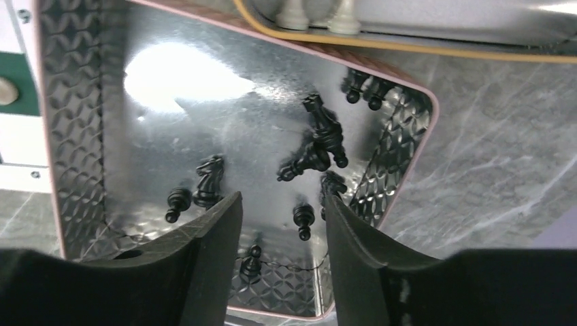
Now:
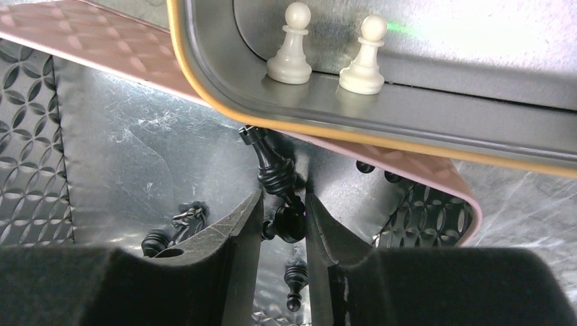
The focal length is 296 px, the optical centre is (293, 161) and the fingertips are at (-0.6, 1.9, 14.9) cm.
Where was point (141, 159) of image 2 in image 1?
[170, 115]
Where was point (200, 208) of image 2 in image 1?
[219, 158]
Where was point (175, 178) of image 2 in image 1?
[198, 132]
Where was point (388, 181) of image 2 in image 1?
[372, 110]
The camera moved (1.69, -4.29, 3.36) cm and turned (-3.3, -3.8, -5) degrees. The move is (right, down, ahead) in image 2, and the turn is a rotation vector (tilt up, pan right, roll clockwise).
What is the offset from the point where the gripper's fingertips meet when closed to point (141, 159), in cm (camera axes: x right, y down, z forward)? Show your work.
In image 1: (170, 115)
Lens distortion: small
Corrected for the turn = (170, 115) rotated by (3.3, 3.8, 5) degrees = (196, 89)
Disparity in y = 89 - 159 = -70 px
Pixels from centre = 89 - 161 = -72 px
Depth = (focal length × move down - pixels from centre × move ahead) / disparity = (296 × (-4.29) - (-72) × 3.36) / (-70) = (-1269.84 - (-241.92)) / (-70) = -1027.92 / (-70) = 14.7 cm
Right of the camera = (x - centre x) × depth / focal length = (141 - 293) × 14.7 / 296 = -7.5 cm
Down from the camera = (y - centre y) × depth / focal length = (159 - 161) × 14.7 / 296 = -0.1 cm
Offset = (right, down, depth) - fingertips = (-7.5, -0.1, 14.7) - (-0.6, 1.9, 14.9) = (-6.9, -2.0, -0.2) cm
Between the fingers? no
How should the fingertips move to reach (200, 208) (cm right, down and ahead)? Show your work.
In image 1: (219, 158)
Lens distortion: small
Corrected for the turn = (219, 158) rotated by (3.3, 3.8, 5) degrees = (241, 136)
Disparity in y = 136 - 208 = -72 px
Pixels from centre = 136 - 161 = -25 px
Depth = (focal length × move down - pixels from centre × move ahead) / disparity = (296 × (-4.29) - (-25) × 3.36) / (-72) = (-1269.84 - (-84)) / (-72) = -1185.84 / (-72) = 16.5 cm
Right of the camera = (x - centre x) × depth / focal length = (200 - 293) × 16.5 / 296 = -5.2 cm
Down from the camera = (y - centre y) × depth / focal length = (208 - 161) × 16.5 / 296 = 2.6 cm
Offset = (right, down, depth) - fingertips = (-5.2, 2.6, 16.5) - (-0.6, 1.9, 14.9) = (-4.6, 0.7, 1.6) cm
Between the fingers? maybe
